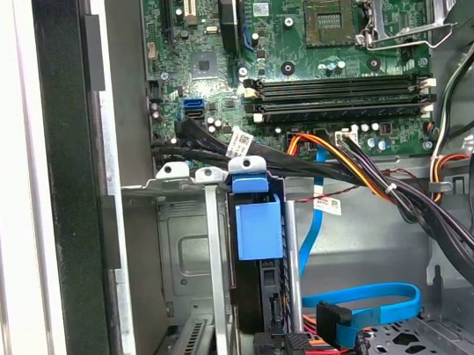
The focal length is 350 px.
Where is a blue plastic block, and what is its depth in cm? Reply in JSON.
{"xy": [259, 220], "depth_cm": 16.2}
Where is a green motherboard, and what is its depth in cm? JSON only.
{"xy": [295, 39], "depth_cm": 29.8}
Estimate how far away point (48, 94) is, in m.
0.14
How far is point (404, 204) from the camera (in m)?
0.25
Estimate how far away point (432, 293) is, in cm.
32.3
